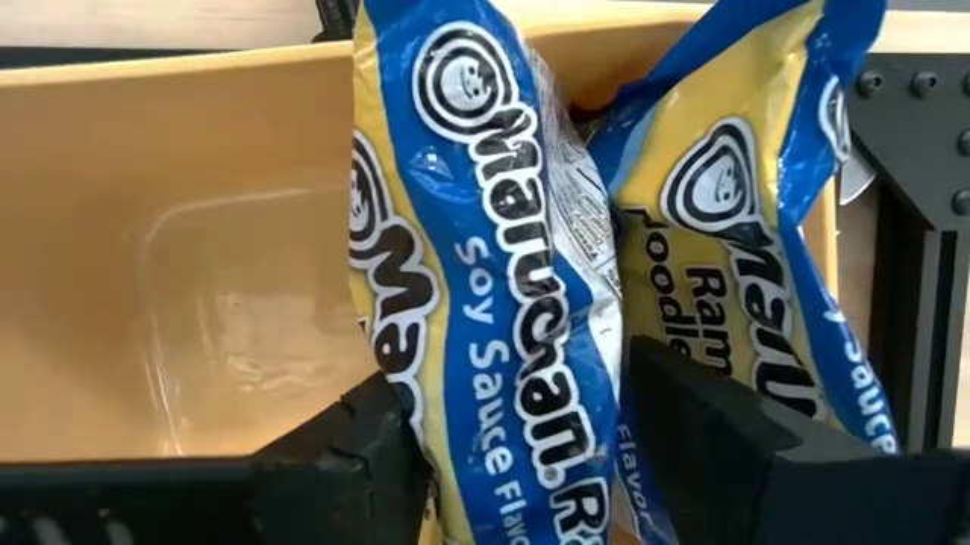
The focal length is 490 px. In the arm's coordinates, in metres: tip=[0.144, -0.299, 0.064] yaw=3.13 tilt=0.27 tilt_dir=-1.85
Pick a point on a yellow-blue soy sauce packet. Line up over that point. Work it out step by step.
Yellow-blue soy sauce packet: pixel (485, 259)
Going straight down, the gripper lands at: (541, 356)
Offset right in the picture ≈ -0.014 m
Offset up in the picture ≈ 0.024 m
Picture right, in the arm's axes = (cos(yaw), sin(yaw)) = (cos(3.13), sin(3.13)) = (-1.000, 0.012)
Picture up, in the arm's axes = (-sin(yaw), cos(yaw)) = (-0.012, -1.000)
Move = offset right × picture right + offset up × picture up = -0.014 × (-1.000, 0.012) + 0.024 × (-0.012, -1.000) = (0.014, -0.024) m
New position = tip + move = (0.144, -0.299) + (0.014, -0.024) = (0.158, -0.323) m
Length of the move = √(0.014² + (-0.024)²) = 0.028 m
Lined up to begin with (within 0.02 m)? 0.028 ≥ 0.02, so no
